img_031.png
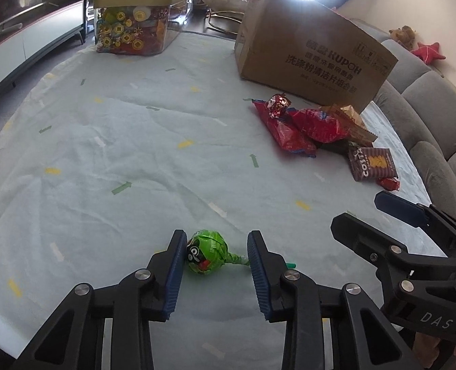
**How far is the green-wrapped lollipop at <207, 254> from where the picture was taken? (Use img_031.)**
10 centimeters

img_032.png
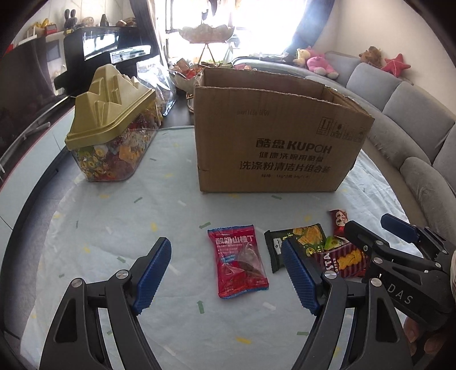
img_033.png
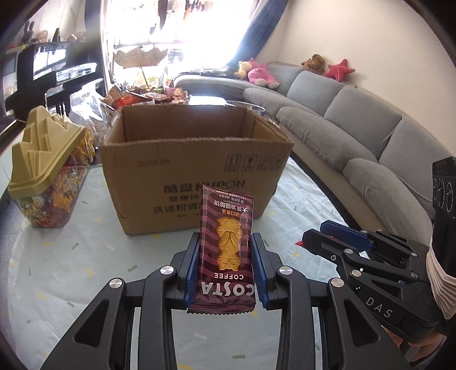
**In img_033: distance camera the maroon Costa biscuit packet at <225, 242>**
11 centimeters

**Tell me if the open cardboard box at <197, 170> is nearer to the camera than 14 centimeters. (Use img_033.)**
no

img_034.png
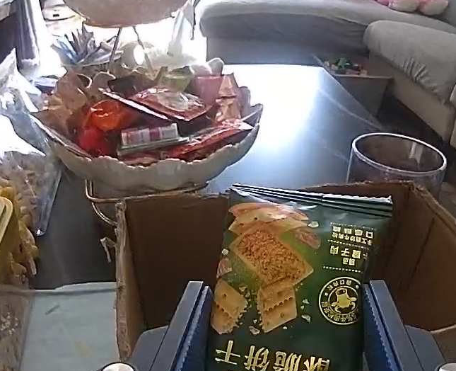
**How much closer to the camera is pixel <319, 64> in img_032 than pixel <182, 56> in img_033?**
142 centimeters

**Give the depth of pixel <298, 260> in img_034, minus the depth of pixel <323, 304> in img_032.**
7 centimeters

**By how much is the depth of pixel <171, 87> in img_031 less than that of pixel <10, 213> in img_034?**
14 centimeters

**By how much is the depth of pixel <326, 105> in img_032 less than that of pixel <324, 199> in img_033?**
24 centimeters

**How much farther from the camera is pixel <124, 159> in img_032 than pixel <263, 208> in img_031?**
9 centimeters

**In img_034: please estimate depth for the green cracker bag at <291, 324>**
11 centimeters

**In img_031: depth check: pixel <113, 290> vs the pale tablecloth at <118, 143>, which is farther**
the pale tablecloth at <118, 143>

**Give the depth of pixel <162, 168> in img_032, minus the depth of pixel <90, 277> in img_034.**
-15 centimeters

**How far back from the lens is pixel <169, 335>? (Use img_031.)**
9 centimeters

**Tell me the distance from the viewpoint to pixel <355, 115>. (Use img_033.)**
110 centimeters

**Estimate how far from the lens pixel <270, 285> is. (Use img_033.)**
7 centimeters

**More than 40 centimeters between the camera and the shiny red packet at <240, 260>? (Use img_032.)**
no

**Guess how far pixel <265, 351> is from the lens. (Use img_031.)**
10 centimeters

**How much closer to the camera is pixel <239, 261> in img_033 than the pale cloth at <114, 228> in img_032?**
10 centimeters

